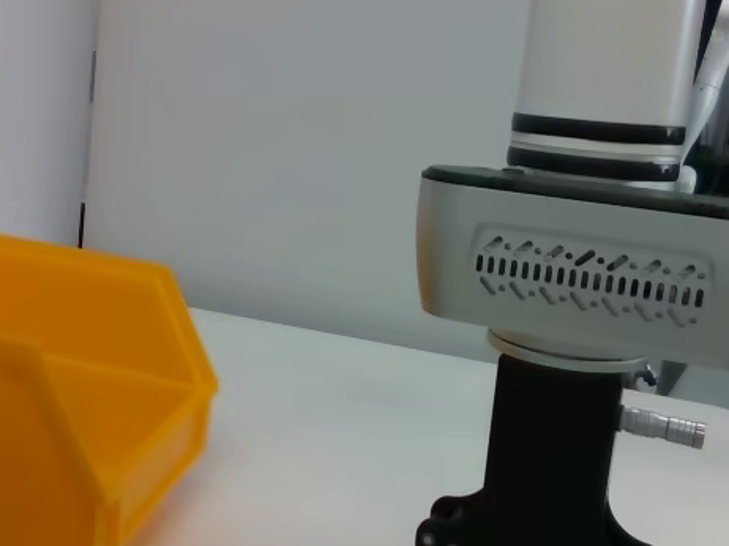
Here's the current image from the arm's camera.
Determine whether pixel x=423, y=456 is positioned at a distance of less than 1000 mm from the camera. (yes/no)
yes
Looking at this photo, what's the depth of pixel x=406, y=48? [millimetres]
approx. 795 mm
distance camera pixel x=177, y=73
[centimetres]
approx. 83.4 cm
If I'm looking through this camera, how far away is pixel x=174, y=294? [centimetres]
approx. 50.4 cm
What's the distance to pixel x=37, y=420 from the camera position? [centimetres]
approx. 37.9 cm
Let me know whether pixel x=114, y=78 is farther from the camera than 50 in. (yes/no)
no
